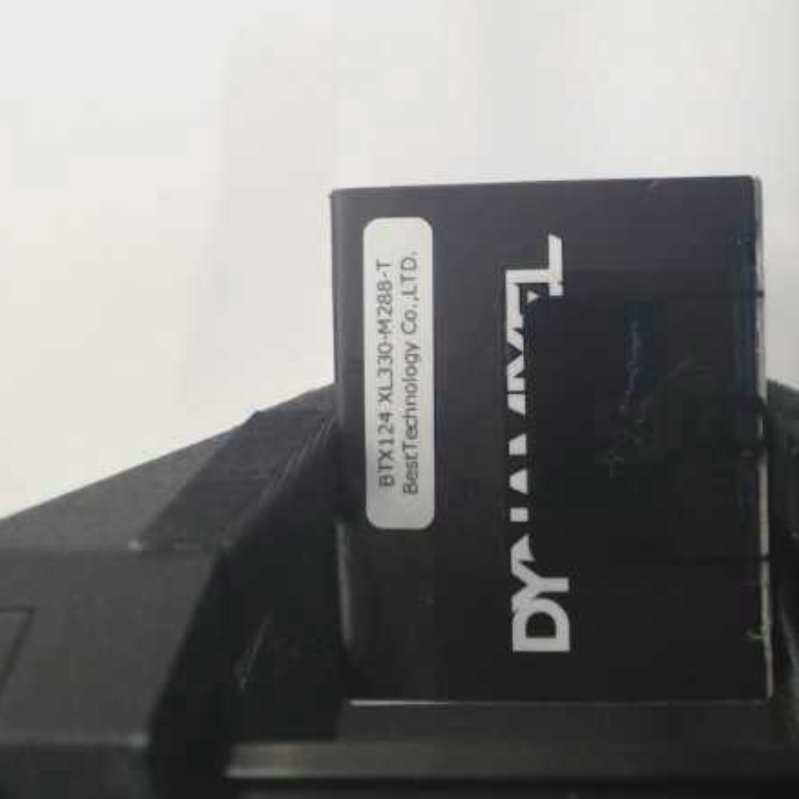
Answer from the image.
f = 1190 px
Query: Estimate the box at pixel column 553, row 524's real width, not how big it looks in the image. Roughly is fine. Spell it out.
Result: Five centimetres
